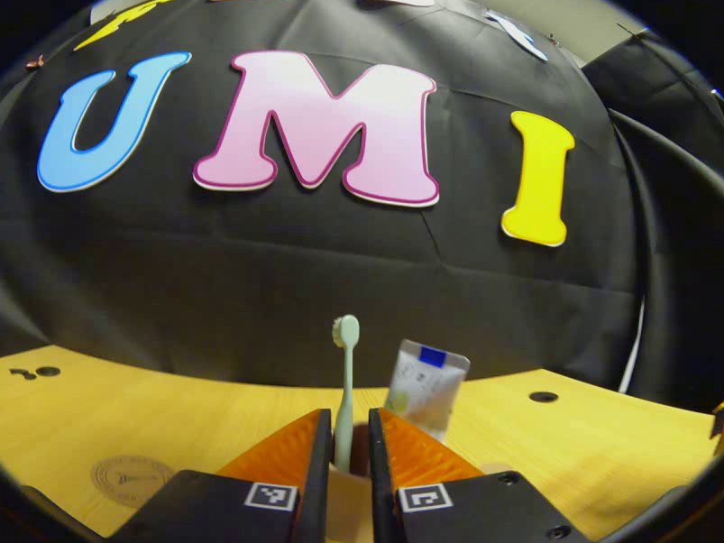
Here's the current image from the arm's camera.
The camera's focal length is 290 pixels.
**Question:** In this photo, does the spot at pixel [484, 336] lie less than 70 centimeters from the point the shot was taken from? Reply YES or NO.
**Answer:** YES

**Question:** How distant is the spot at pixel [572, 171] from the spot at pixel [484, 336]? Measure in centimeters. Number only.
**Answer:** 46.9

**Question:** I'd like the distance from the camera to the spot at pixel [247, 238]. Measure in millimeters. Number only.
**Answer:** 374

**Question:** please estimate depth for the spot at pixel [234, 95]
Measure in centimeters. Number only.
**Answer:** 34.3

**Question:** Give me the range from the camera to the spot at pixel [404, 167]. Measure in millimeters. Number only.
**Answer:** 410

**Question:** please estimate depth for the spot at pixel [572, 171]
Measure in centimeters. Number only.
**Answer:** 48.6

